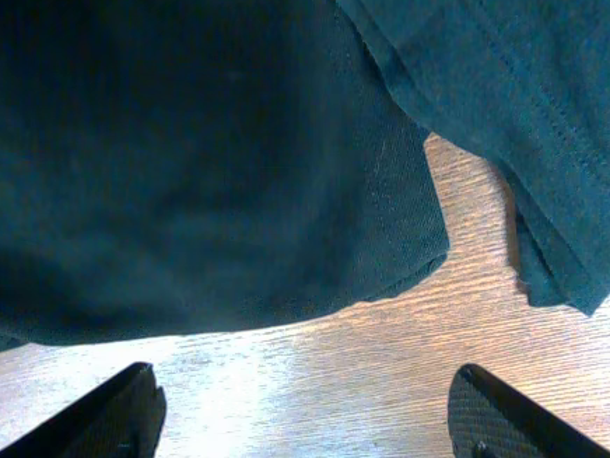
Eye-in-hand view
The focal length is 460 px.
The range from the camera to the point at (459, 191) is 6.2 in.
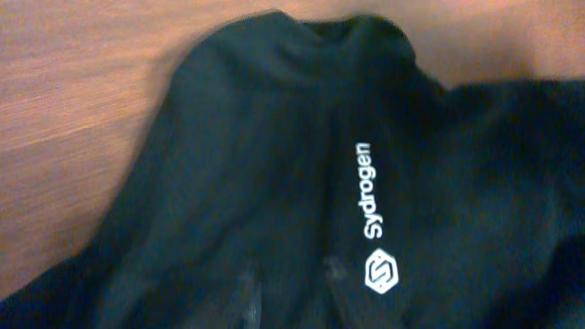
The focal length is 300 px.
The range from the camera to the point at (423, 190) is 8.1 in.
